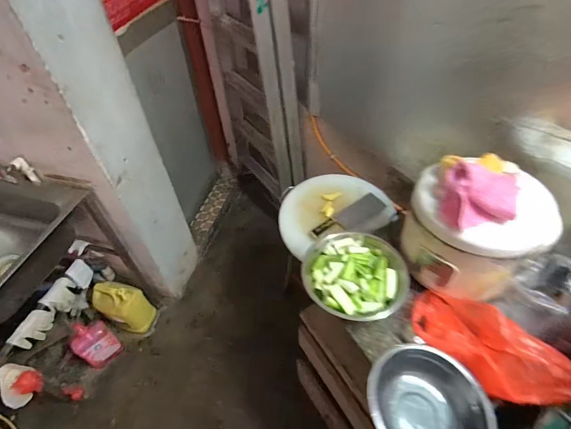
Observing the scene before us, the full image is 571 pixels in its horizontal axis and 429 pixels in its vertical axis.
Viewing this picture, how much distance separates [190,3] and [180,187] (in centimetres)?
91.7

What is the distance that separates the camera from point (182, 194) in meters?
1.880

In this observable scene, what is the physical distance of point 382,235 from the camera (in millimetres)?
952

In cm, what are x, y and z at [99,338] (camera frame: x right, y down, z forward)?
(-80.8, 53.9, 141.8)

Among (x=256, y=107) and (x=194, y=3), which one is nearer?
(x=194, y=3)

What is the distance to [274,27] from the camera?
123.1 cm

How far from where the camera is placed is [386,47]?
1039mm

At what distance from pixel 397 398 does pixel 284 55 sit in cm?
125.4

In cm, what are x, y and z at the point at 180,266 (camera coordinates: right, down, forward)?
(-54.9, 26.8, 170.2)

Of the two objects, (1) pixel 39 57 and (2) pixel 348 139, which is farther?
(2) pixel 348 139

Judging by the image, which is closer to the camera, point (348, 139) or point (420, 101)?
point (420, 101)

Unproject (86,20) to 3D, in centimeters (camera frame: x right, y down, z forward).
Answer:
(-54.6, -53.2, 89.0)

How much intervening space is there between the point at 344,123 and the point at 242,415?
126.2 cm

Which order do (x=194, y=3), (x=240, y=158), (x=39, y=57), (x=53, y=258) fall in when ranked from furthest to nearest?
(x=240, y=158) > (x=194, y=3) > (x=53, y=258) > (x=39, y=57)

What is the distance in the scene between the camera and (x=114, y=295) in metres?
1.407

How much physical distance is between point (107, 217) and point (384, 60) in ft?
3.714

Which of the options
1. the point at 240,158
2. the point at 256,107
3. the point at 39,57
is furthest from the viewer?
the point at 240,158

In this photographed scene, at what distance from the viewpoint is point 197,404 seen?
135.8cm

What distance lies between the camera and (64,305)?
129.9 centimetres

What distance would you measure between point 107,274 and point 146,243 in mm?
406

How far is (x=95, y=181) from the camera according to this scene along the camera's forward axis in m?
1.106

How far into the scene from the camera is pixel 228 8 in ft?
5.145

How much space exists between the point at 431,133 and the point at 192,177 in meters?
1.352
